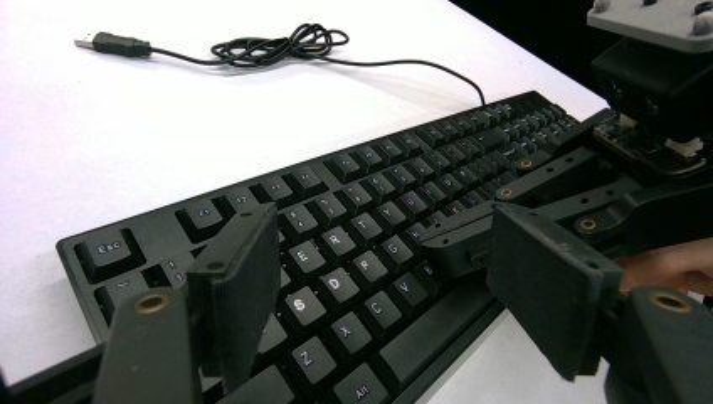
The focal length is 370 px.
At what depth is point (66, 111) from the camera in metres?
0.209

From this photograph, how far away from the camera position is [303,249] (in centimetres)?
16.6

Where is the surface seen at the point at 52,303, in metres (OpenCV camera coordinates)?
(-0.118, 0.039, 0.141)

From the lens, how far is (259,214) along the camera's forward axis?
3.74 inches

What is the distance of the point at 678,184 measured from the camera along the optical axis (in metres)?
0.140

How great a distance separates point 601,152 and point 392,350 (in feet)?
0.456

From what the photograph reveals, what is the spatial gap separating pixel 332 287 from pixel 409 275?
40 millimetres

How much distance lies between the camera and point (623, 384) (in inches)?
2.48

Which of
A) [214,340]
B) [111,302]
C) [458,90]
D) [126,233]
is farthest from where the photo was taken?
[458,90]

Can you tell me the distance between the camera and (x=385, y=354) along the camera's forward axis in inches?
5.79

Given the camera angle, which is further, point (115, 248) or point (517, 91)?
point (517, 91)

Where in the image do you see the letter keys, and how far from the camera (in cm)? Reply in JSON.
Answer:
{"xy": [362, 216], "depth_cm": 19.1}

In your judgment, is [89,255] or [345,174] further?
[345,174]

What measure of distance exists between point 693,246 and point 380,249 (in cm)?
13.4

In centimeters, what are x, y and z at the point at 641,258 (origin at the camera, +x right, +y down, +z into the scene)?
(12.4, 2.4, 15.8)

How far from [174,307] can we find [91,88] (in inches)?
8.96

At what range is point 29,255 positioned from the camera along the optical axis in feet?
0.493

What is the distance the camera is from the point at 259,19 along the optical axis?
0.364m
